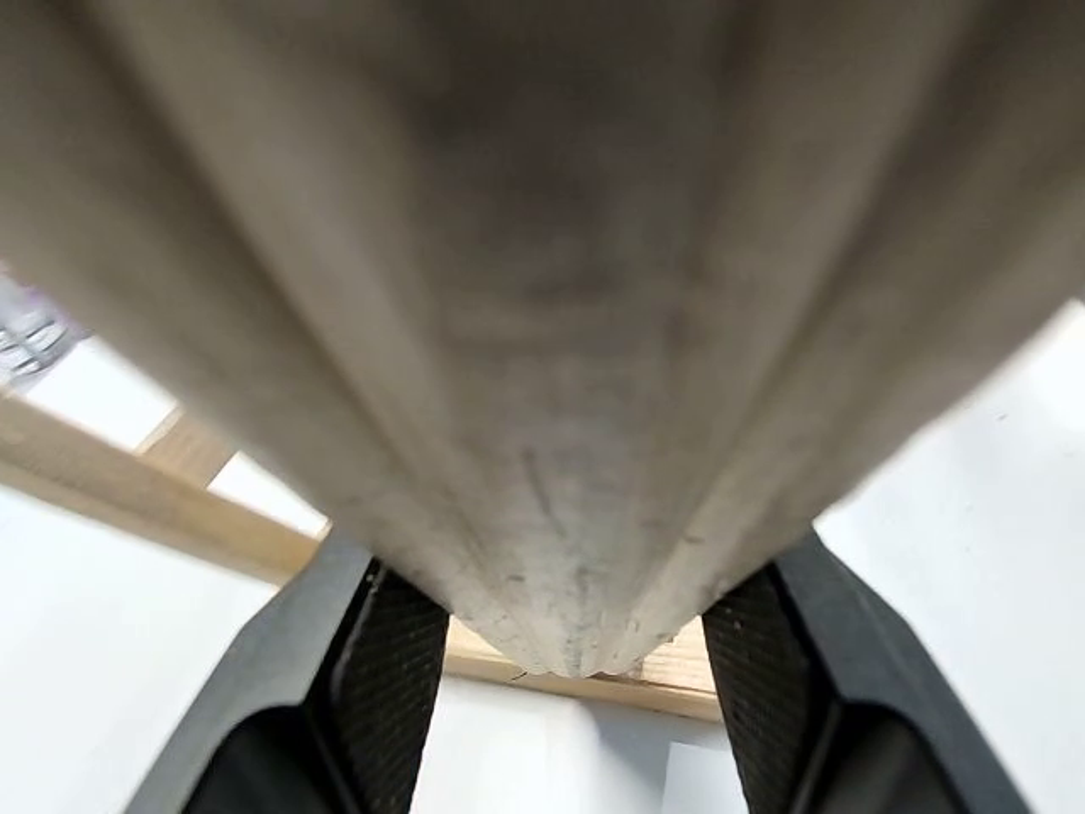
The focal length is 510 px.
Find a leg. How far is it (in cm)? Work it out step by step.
Location: (560, 307)
Edge pixels: (99, 337), (1033, 337)
Apparent span = 1033 - 99 = 934 px
Physical span ≈ 7.6 cm
Distance from the camera = focal length × physical span / apparent span = 510 × 7.6 / 934 = 4.1 cm
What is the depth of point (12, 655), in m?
0.323
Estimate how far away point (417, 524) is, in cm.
6.0
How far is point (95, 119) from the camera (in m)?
0.032
